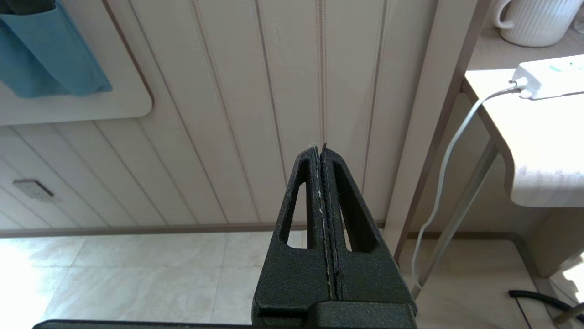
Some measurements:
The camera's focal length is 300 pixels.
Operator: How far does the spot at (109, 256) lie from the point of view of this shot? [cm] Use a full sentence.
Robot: The spot at (109, 256) lies at roughly 102.4 centimetres from the camera.
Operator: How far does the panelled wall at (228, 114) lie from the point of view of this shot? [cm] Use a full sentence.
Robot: The panelled wall at (228, 114) lies at roughly 69.8 centimetres from the camera.
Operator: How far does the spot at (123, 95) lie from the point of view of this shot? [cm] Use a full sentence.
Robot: The spot at (123, 95) lies at roughly 64.8 centimetres from the camera.
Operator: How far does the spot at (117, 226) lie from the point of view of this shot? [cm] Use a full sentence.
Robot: The spot at (117, 226) lies at roughly 104.7 centimetres from the camera.
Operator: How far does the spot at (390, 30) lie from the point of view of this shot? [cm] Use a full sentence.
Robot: The spot at (390, 30) lies at roughly 55.3 centimetres from the camera.
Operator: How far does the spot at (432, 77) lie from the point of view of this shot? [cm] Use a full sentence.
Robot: The spot at (432, 77) lies at roughly 51.5 centimetres from the camera.
